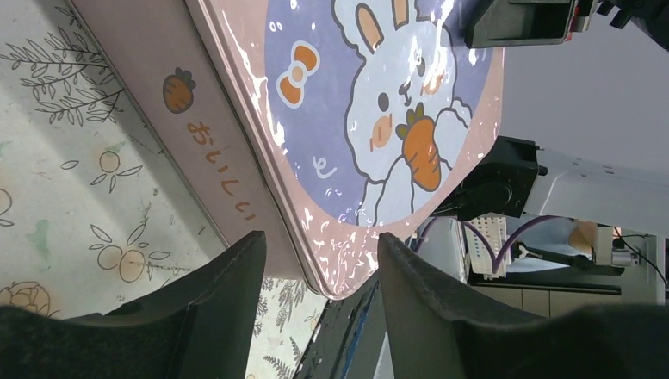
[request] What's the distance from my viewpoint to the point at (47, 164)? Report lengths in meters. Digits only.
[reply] 0.120
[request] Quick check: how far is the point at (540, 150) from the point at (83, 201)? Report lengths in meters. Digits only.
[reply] 0.416
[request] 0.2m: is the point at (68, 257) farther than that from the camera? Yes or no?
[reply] no
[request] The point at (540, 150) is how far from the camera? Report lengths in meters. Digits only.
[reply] 0.401
